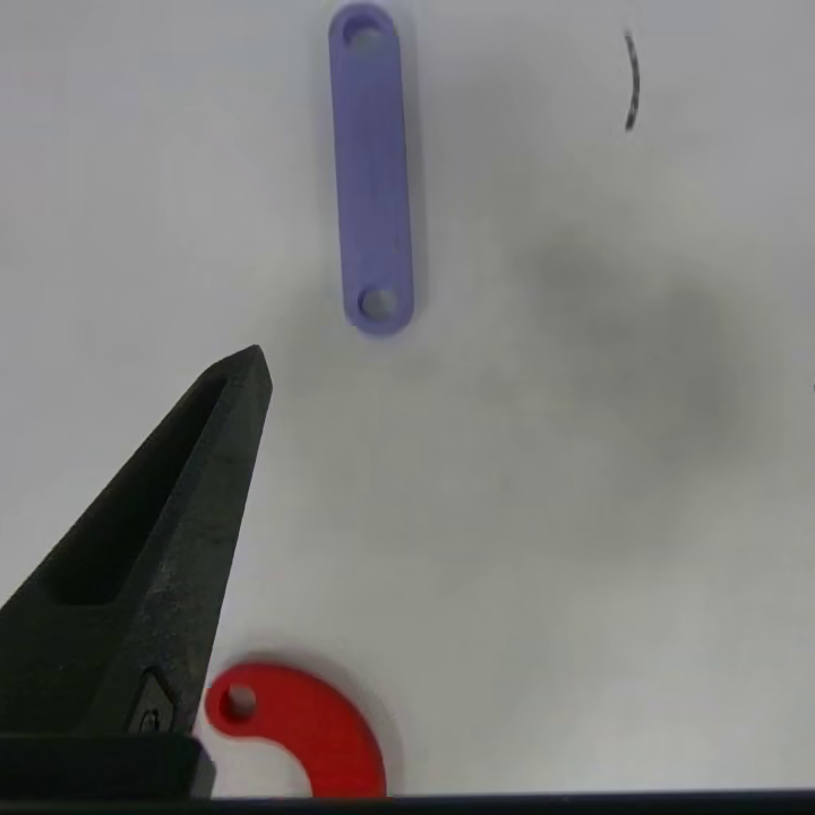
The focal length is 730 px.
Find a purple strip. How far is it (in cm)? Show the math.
Location: (370, 170)
Edge pixels: (336, 172), (406, 168)
Size in pixels = sqrt((406 - 336)^2 + (172 - 168)^2) = 70 px
Physical size: about 1.9 cm
Depth = focal length * physical size / size in pixels = 730 * 1.9 / 70 = 19.8 cm
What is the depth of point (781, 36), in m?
0.199
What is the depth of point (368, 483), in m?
0.198
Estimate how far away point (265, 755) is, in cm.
19.7
